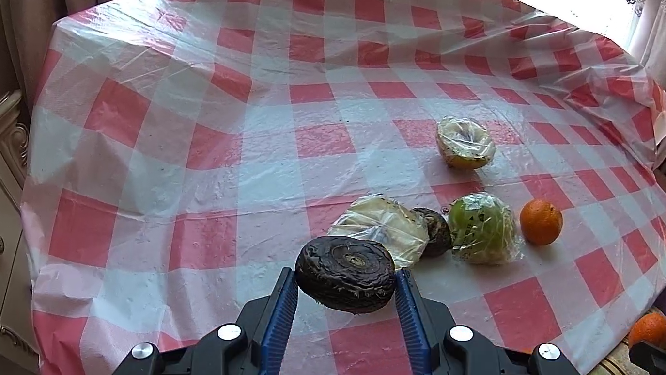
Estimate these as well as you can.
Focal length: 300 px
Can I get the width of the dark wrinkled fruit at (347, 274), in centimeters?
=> Roughly 3.9 centimeters.
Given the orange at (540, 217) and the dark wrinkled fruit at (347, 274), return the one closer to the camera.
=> Closer: the dark wrinkled fruit
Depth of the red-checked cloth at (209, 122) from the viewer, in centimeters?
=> It's roughly 29.1 centimeters from the lens.
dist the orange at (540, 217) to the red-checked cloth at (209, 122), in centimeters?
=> About 33.4 centimeters apart.
